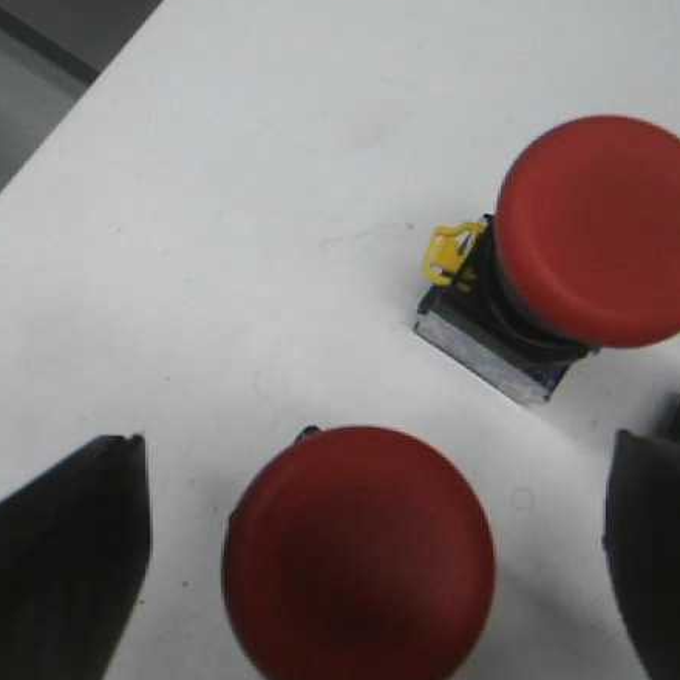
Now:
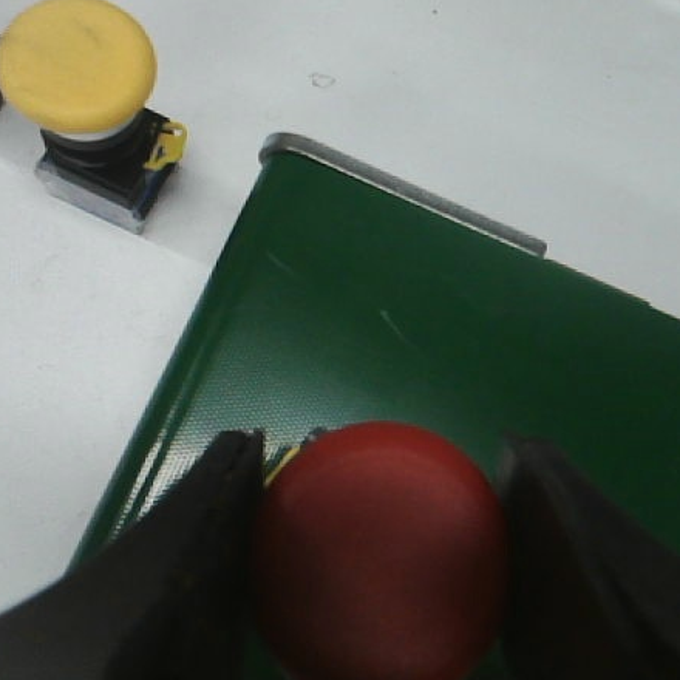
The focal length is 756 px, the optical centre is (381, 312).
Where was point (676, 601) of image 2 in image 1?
on the gripper
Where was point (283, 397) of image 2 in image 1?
out of view
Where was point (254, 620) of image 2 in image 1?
on the gripper
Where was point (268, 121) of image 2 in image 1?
out of view
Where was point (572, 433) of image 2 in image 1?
out of view
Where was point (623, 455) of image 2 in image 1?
out of view
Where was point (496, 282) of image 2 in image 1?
out of view
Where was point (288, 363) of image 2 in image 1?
out of view
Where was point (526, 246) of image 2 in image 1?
out of view
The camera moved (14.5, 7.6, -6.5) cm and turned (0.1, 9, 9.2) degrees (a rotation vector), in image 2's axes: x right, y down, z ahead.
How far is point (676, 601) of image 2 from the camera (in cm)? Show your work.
In image 1: it moves with the camera, so can't triangulate
Depth ≈ 7.6 cm
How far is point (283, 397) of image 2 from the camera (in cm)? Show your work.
In image 1: out of view, so can't triangulate
Depth ≈ 18.3 cm
